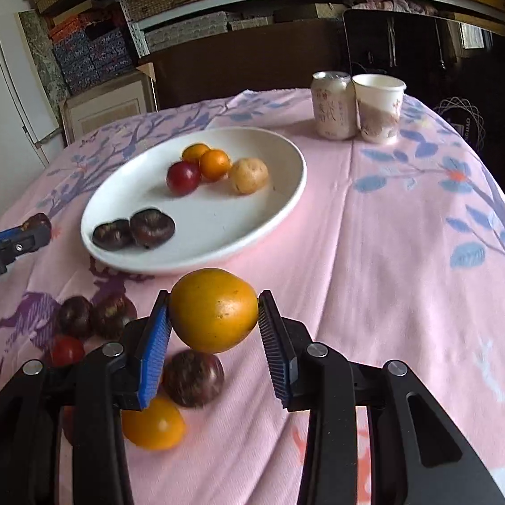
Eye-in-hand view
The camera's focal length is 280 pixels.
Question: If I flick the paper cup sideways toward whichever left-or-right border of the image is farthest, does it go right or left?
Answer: left

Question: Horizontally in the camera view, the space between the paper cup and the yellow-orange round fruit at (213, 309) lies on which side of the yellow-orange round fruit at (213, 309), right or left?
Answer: right

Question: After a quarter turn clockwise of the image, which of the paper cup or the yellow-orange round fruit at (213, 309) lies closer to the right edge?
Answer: the paper cup

